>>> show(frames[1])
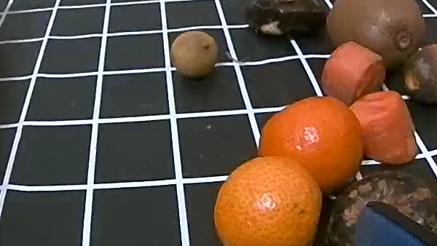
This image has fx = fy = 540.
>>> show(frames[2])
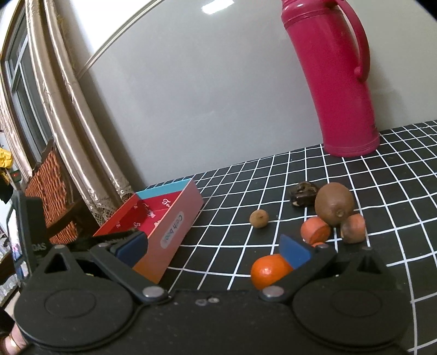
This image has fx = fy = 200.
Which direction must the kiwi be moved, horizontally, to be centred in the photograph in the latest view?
Left.

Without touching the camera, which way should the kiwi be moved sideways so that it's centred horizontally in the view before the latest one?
Left.

